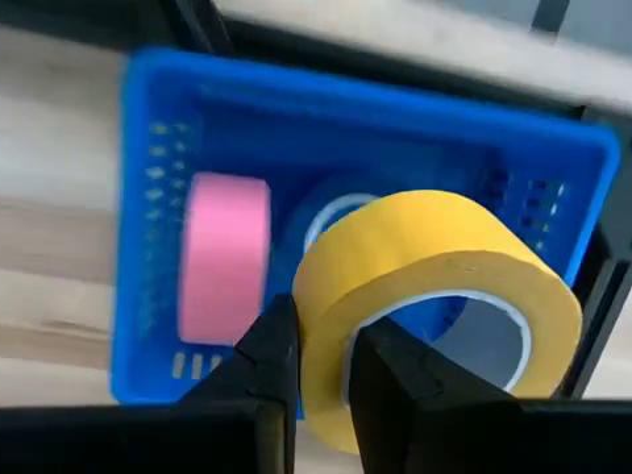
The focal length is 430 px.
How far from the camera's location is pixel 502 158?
185 mm

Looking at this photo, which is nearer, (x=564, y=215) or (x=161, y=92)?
(x=161, y=92)

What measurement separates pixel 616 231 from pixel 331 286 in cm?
16.1

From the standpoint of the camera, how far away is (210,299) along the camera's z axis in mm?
129

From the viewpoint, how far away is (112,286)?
18.2 centimetres

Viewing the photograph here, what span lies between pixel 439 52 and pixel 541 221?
7.8 centimetres

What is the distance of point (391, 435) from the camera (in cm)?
6.8

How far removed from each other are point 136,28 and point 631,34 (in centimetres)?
20.4

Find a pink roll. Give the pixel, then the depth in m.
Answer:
(223, 257), 0.126 m

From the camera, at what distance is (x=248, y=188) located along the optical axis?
13.5cm

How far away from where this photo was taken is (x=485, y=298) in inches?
3.42

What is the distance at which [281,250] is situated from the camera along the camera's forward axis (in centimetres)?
18.7

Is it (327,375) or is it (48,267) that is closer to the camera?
(327,375)

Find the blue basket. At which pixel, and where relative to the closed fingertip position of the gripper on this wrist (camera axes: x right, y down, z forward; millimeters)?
(150, 198), offset (-52, -30, 17)

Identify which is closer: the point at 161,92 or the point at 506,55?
the point at 161,92

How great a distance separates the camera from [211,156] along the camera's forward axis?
0.171m

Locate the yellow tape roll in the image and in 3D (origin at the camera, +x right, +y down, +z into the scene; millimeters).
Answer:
[432,263], at (21, 5, 80)

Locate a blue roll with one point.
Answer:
[335, 216]

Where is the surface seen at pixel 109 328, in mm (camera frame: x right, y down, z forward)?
(-95, 42, 188)

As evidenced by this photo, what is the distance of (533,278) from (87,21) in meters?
0.165

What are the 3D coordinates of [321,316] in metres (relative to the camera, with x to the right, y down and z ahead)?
(0.001, 0.015, 0.081)
